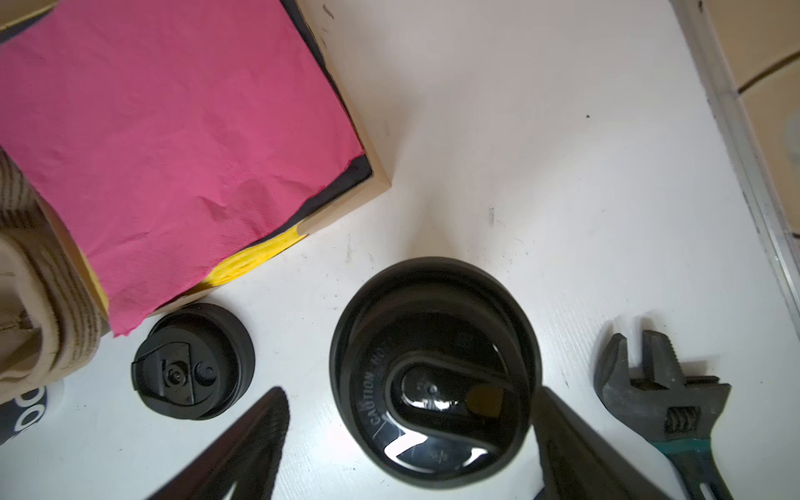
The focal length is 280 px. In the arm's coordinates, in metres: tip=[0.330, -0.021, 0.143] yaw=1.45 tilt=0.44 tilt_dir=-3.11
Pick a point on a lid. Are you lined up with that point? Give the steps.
Lid: at (434, 372)
Going straight down, the gripper lands at: (408, 384)
Error right in the picture ≈ 0.010 m
Error up in the picture ≈ 0.004 m
Picture right, in the arm's axes = (cos(yaw), sin(yaw)) = (cos(1.45), sin(1.45)) = (0.121, 0.993)
Picture up, in the arm's axes = (-sin(yaw), cos(yaw)) = (-0.993, 0.121)
Move = error right × picture right + error up × picture up = 0.010 × (0.121, 0.993) + 0.004 × (-0.993, 0.121) = (-0.003, 0.010) m
Target = tip + move = (0.330, -0.021) + (-0.003, 0.010) = (0.327, -0.011) m
Distance to move = √((-0.003)² + 0.010²) = 0.010 m
Lined up (within 0.02 m)? 0.010 < 0.02, so yes
